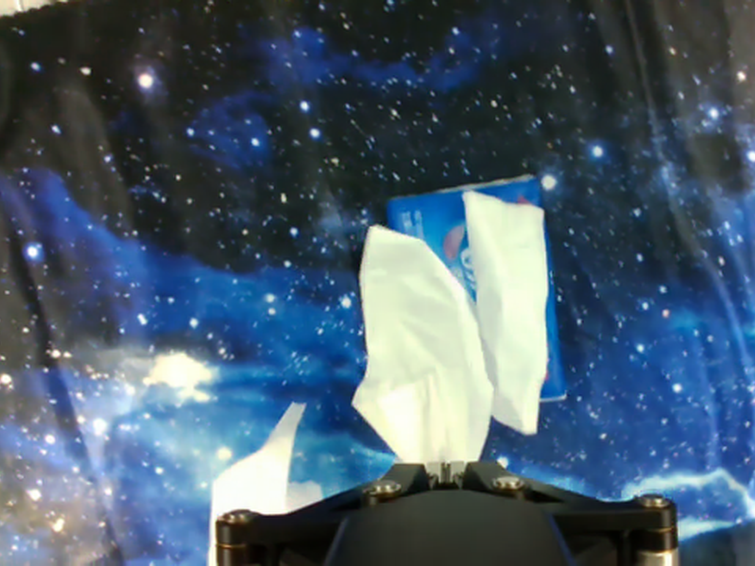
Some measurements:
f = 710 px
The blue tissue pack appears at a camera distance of 41.9 centimetres.
